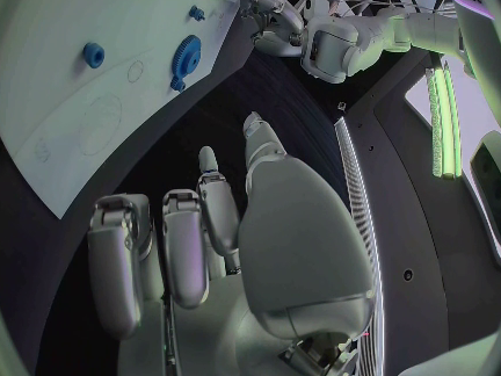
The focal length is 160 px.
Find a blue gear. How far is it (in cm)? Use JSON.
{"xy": [187, 57], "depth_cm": 19.0}
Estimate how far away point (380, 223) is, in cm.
110.4
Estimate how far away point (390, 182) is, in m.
1.18
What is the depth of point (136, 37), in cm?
9.9
